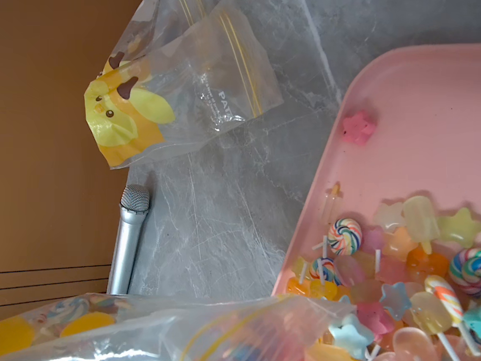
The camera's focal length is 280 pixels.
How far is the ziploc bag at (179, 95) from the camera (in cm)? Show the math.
Actual span ≈ 9.9 cm
Opposite edges: (154, 50), (205, 142)
Apparent span = √((205 − 154)² + (142 − 50)²) = 105 px
Depth = focal length × actual span ÷ apparent span = 280 × 9.9 ÷ 105 = 26.4 cm
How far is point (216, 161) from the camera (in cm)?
35.3
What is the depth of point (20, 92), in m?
0.462
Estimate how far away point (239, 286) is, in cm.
31.6
